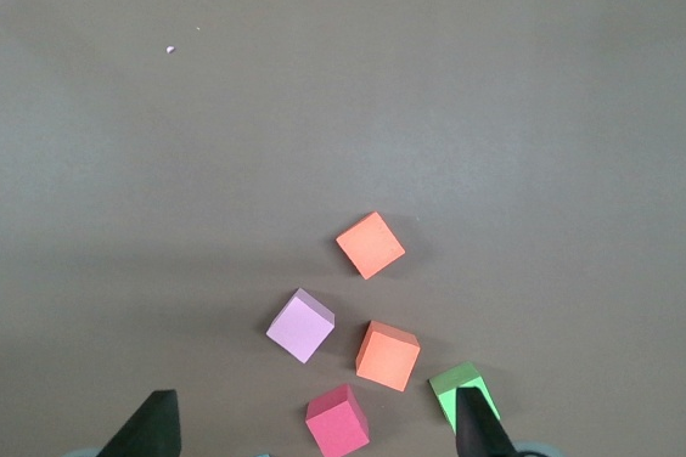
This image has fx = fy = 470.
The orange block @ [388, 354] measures 7 centimeters across.
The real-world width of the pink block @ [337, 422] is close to 7 centimeters.
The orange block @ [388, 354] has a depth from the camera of 57 centimeters.
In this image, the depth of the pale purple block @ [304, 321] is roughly 56 centimeters.
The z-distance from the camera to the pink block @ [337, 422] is 58 centimeters.
